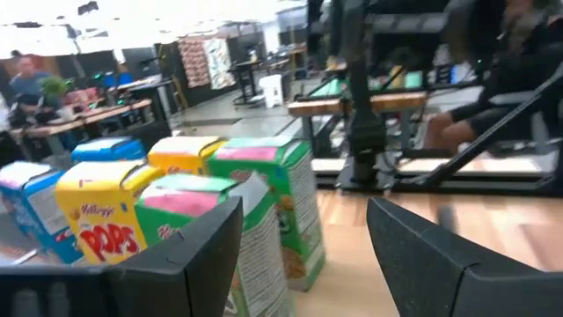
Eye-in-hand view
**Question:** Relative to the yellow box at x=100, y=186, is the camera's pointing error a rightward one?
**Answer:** yes

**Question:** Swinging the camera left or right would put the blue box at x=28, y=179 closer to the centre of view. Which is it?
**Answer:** left

